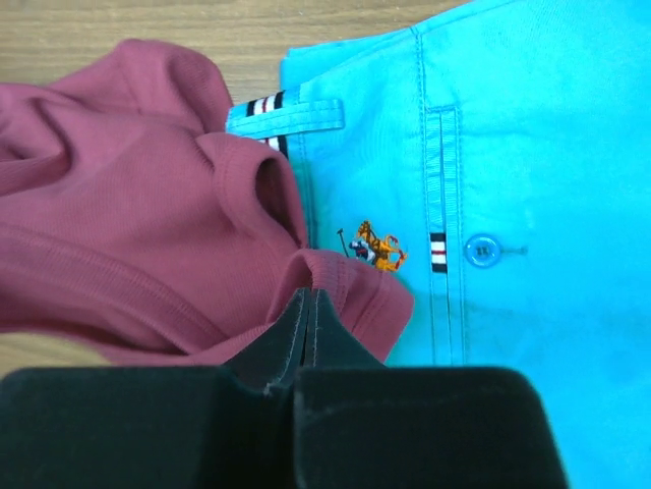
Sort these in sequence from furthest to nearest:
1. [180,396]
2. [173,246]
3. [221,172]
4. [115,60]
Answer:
[115,60]
[173,246]
[221,172]
[180,396]

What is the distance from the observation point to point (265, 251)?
191 millimetres

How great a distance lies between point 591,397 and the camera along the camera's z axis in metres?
0.176

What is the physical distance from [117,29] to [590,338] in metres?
0.316

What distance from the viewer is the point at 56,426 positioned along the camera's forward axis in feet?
0.102

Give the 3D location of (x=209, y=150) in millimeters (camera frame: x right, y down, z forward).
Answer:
(-52, -42, 175)

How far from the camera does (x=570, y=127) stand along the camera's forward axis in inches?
6.43

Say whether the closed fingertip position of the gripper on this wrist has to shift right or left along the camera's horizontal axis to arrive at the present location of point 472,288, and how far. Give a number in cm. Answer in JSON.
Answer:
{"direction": "right", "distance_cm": 7.4}

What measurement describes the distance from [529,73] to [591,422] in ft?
0.504

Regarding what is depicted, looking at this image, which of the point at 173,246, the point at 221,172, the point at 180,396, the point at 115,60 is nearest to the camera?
the point at 180,396

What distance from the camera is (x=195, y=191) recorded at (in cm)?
17.7

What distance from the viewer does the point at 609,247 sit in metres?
0.169

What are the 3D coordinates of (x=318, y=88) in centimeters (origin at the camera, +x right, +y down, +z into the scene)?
(-0.4, -7.1, 17.8)

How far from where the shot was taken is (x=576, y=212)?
17.0 centimetres

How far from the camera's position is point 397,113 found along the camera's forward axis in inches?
7.04

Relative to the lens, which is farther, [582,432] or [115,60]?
[115,60]

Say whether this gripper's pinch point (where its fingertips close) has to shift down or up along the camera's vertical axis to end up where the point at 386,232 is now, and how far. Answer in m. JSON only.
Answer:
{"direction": "up", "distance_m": 0.026}

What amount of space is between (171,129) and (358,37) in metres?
0.109

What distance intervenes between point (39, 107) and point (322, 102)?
0.584ft

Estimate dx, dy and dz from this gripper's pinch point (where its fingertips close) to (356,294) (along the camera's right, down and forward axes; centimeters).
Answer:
(1.8, 0.1, 2.2)

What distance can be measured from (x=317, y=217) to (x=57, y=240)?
0.116 m

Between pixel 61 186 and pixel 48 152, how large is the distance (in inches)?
1.68

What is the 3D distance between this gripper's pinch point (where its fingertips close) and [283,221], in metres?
0.050

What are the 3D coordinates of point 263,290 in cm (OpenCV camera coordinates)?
(-3.1, 2.2, 19.5)

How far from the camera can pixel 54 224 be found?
17.4cm

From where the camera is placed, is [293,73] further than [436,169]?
Yes

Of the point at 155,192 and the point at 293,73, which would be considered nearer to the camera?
the point at 155,192
